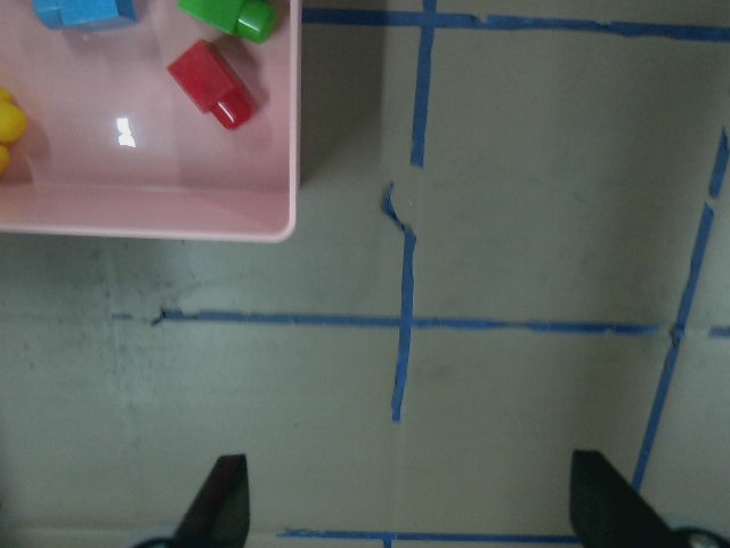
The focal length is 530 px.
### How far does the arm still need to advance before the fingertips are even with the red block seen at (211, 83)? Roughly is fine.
217 mm.

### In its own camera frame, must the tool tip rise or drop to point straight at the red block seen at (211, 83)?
Up.

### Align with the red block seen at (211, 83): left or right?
Left.

